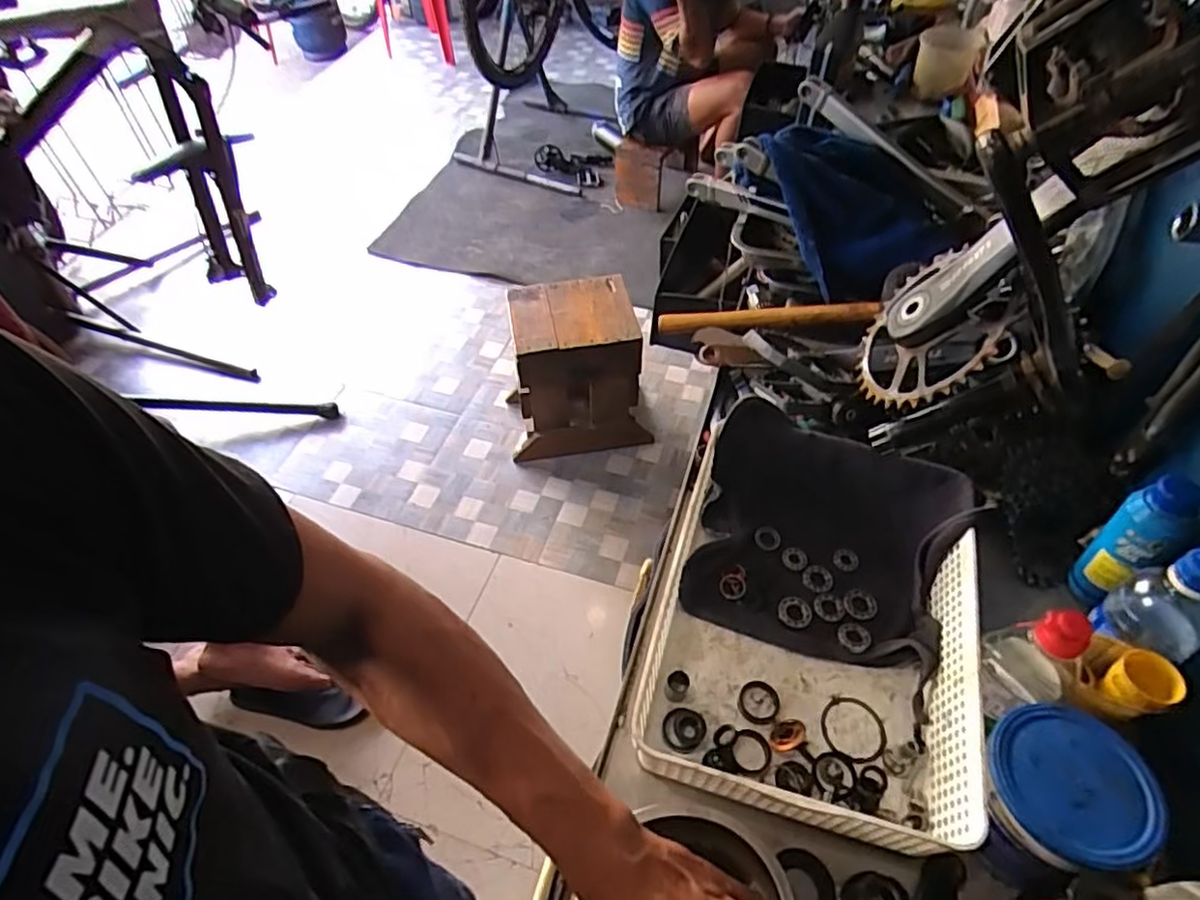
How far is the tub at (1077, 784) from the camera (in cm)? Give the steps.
Edge pixels: (1067, 704), (1067, 875)
True size ≈ 12.3 cm
Size in pixels = 875 − 704 = 171 px
Focal length ≈ 660 px
Depth = focal length × true size ÷ size in pixels = 660 × 12.3 ÷ 171 = 47.5 cm
